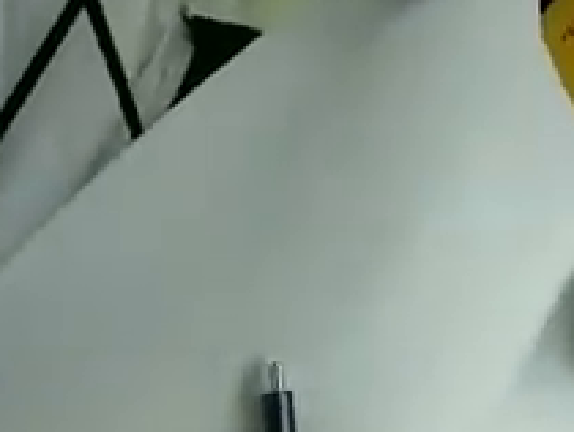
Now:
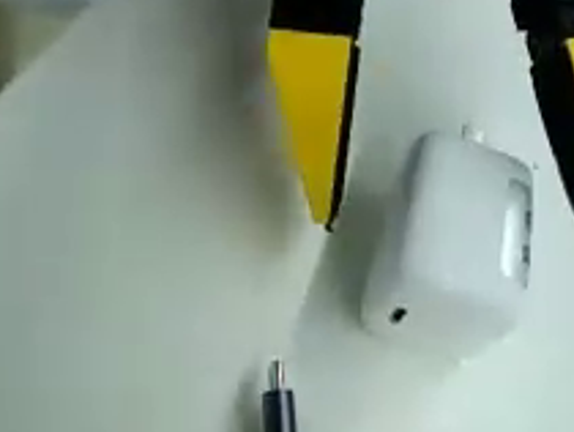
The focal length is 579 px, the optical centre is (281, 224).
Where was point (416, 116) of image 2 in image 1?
out of view
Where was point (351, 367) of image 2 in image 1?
[556, 414]
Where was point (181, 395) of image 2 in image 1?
[411, 405]
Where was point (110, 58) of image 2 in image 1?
[387, 34]
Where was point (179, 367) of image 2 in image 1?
[415, 378]
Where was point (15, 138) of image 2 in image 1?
[282, 96]
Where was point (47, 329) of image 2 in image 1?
[295, 311]
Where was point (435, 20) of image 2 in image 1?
out of view
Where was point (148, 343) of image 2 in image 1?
[392, 347]
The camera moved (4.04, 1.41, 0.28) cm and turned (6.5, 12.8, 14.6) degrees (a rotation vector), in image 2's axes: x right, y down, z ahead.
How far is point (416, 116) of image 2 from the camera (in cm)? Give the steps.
Match in image 1: out of view, so can't triangulate
Estimated depth ≈ 20.6 cm
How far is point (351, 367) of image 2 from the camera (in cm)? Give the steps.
Match in image 1: (556, 414)
Lens distortion: too large to triangulate
Estimated depth ≈ 15.1 cm
